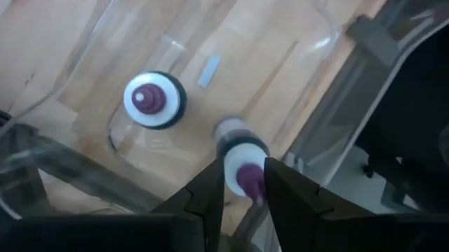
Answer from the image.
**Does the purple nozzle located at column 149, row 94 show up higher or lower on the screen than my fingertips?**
higher

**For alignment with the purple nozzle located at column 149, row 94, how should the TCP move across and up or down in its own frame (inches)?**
1.9 in to the left; 1.3 in up

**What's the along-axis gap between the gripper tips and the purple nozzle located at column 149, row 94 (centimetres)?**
1.4 cm

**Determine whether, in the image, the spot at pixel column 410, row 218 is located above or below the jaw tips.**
below

